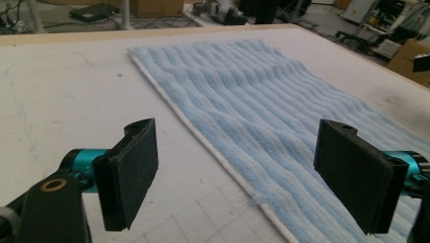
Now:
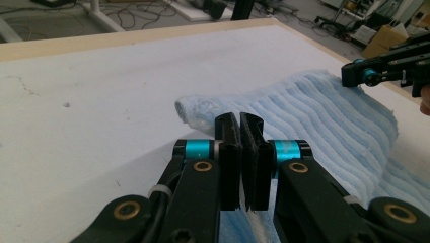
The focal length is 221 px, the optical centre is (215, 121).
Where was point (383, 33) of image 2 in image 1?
[409, 47]
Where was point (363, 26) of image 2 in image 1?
[387, 40]
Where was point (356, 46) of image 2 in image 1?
[380, 60]
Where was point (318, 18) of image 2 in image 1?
[339, 33]
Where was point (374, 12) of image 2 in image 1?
[399, 27]
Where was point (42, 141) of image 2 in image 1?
[102, 98]
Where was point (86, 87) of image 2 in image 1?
[134, 64]
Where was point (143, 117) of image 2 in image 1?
[182, 89]
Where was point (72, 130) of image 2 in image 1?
[125, 92]
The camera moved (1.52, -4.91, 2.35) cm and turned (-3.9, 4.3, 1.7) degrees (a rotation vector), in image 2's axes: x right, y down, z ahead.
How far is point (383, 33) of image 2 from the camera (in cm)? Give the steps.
Same point in image 1: (409, 47)
Lens distortion: small
With the camera's turn undone = (409, 47) rotated by (3.9, -4.3, -1.7) degrees = (383, 30)
Parallax in y = 30 − 33 = -3 px, too small to triangulate
Estimated depth ≈ 238.0 cm
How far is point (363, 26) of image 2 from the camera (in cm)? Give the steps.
Same point in image 1: (387, 40)
Lens distortion: small
With the camera's turn undone = (387, 40) rotated by (3.9, -4.3, -1.7) degrees = (363, 23)
Parallax in y = 23 − 26 = -3 px, too small to triangulate
Estimated depth ≈ 283.1 cm
